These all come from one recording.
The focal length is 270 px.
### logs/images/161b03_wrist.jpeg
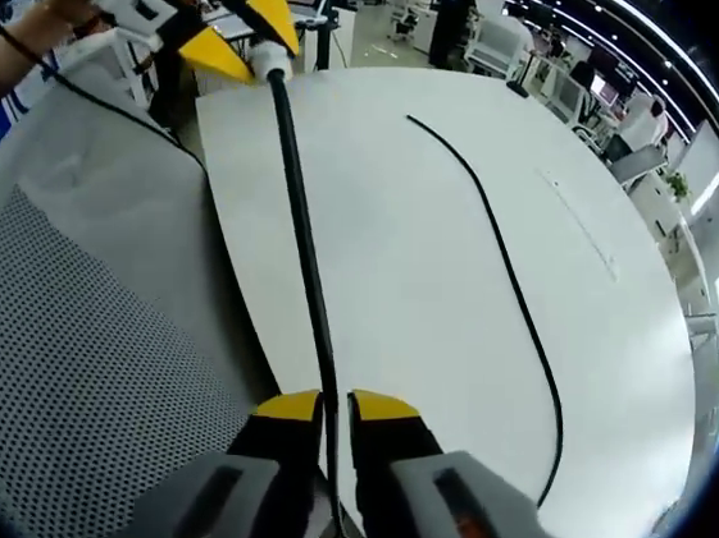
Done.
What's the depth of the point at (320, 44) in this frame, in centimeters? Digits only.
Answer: 54.4
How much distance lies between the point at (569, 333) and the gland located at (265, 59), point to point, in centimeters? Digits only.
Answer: 41.1
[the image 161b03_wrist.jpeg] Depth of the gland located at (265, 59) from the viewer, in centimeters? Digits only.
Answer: 9.3
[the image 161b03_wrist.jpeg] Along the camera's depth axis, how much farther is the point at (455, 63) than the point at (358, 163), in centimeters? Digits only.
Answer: 226.9
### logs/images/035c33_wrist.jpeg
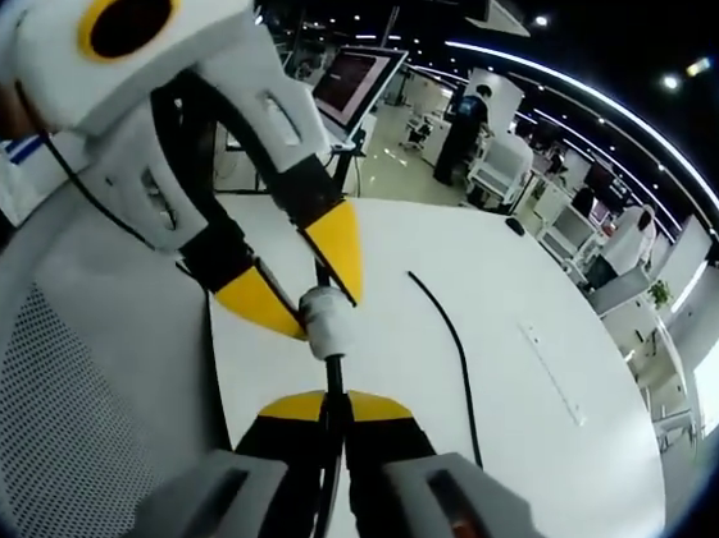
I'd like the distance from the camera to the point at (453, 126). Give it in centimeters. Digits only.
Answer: 305.2
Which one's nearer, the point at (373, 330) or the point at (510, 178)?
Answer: point at (373, 330)
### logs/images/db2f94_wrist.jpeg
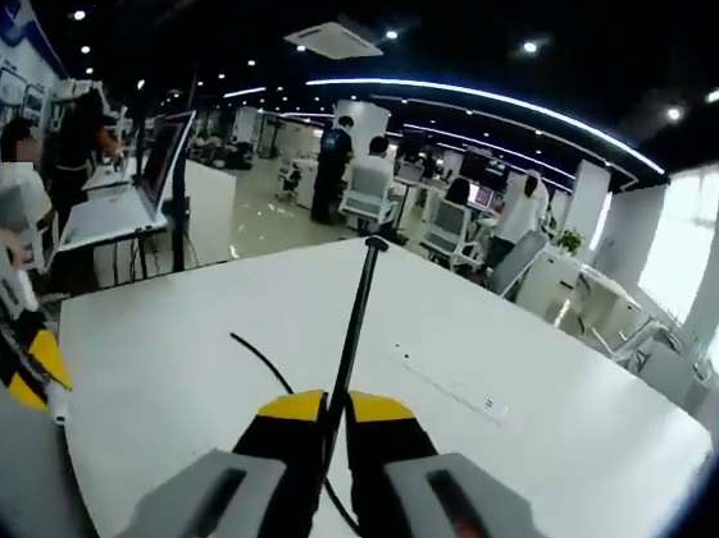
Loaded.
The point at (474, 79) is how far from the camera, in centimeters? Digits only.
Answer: 293.6
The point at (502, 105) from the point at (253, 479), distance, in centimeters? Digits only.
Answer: 513.0
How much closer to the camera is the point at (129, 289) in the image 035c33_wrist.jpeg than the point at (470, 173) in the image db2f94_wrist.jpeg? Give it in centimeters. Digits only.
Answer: 259.1
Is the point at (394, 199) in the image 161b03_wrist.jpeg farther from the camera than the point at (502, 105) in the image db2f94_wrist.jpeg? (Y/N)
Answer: N.
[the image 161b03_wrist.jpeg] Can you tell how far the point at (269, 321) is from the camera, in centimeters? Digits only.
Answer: 23.0
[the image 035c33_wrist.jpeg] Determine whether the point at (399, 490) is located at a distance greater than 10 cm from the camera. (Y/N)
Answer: N.
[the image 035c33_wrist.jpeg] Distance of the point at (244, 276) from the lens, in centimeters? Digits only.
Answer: 9.4
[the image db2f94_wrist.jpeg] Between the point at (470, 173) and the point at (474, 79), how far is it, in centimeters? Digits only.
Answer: 163.3
